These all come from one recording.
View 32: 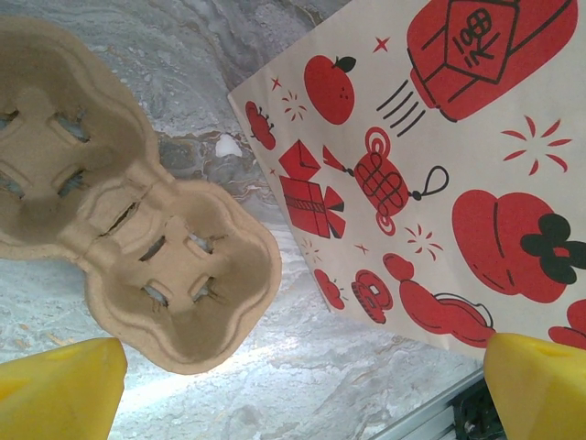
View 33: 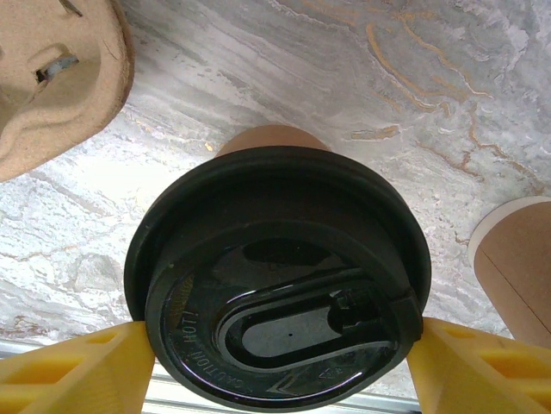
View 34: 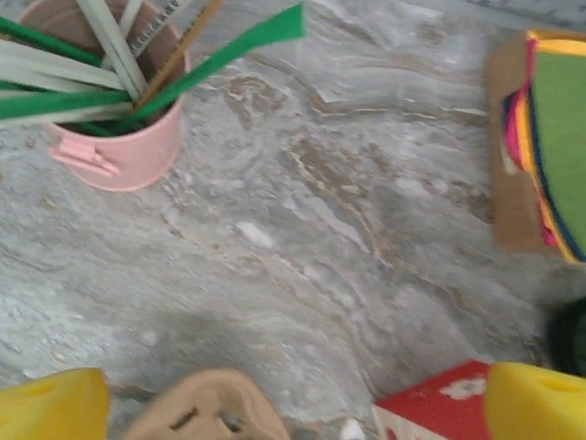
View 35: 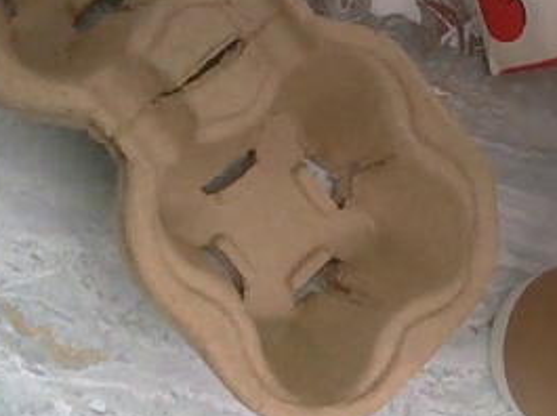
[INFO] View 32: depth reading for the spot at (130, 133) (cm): 20.5
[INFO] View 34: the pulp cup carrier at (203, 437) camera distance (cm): 32.1
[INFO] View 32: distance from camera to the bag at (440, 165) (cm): 16.3
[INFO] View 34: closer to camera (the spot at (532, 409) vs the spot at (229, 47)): spot at (532, 409)
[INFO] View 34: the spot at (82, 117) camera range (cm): 24.6
